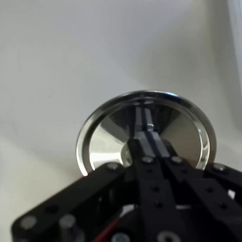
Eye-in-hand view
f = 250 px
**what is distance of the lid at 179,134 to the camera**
19.2 centimeters.

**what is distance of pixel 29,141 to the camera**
29.7 centimeters.

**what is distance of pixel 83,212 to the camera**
9.6 centimeters.

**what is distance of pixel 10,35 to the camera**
25.0 centimeters.

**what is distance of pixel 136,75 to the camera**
25.4 centimeters.

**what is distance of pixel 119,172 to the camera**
11.8 centimeters.

